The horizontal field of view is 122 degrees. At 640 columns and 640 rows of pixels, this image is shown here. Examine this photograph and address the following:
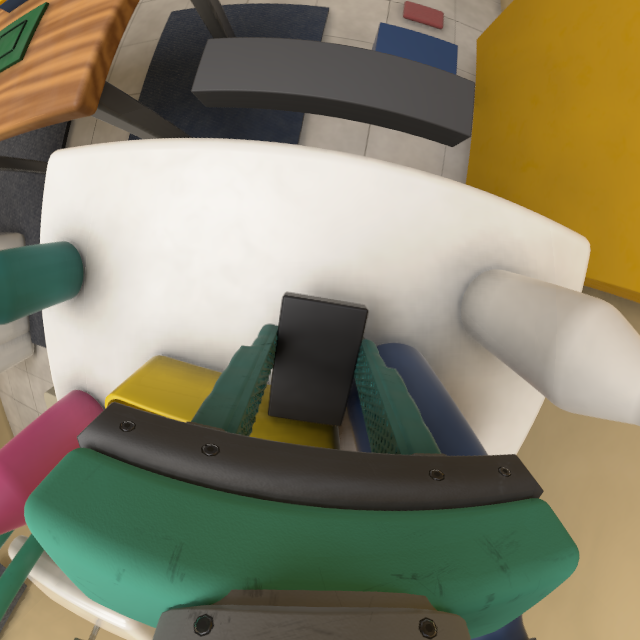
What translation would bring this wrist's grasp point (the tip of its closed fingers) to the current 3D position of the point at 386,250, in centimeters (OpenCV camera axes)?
(5.4, -7.3, 1.9)

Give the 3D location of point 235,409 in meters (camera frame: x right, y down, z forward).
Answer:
(-0.030, 0.032, 0.102)

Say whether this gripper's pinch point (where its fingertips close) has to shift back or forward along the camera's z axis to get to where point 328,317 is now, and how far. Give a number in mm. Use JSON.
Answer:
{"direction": "back", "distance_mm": 20}

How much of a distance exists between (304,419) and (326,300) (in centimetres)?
8.7

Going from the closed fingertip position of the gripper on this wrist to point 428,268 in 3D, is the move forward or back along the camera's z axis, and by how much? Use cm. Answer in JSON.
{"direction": "forward", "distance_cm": 2.3}

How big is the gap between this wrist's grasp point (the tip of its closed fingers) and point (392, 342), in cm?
6.4

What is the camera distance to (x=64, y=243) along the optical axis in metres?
0.21

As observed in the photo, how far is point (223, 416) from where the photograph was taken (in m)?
0.10

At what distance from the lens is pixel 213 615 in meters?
0.03

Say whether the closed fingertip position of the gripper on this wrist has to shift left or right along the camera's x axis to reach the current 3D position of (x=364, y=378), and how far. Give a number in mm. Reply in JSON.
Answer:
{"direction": "right", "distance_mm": 27}

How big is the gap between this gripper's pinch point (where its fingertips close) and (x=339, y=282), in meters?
0.06

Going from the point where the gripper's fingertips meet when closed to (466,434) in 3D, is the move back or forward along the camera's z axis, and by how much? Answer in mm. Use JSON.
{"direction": "back", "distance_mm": 63}

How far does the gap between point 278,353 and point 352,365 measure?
0.05 m

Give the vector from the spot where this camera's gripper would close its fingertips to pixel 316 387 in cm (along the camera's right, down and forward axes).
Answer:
(0.0, 2.6, -0.7)

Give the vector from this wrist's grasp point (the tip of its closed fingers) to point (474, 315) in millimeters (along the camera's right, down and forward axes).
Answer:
(121, -23, 4)

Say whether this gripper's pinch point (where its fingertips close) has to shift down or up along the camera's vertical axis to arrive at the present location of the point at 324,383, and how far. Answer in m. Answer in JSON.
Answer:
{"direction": "down", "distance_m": 0.023}

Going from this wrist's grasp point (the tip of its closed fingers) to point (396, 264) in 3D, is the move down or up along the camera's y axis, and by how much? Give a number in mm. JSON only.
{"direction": "up", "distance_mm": 63}

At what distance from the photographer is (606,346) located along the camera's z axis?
0.312 feet

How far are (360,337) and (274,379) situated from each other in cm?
6.4

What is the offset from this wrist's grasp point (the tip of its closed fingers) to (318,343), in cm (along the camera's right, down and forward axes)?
(0.1, -0.4, -1.5)
